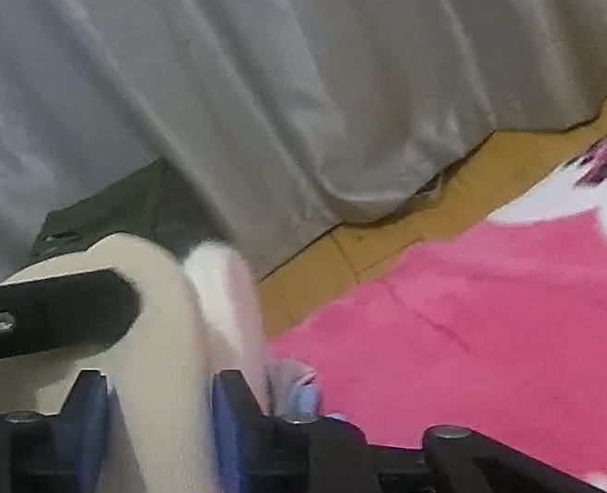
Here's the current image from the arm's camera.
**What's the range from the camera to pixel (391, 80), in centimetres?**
It's roughly 120.7cm from the lens.

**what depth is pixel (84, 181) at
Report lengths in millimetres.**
Its depth is about 1190mm.

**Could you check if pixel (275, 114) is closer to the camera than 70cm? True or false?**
False

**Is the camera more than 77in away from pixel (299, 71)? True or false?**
False

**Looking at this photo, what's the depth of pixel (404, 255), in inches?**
I'd estimate 13.8in.

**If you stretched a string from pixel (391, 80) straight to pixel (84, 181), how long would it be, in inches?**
Straight line: 22.9in.

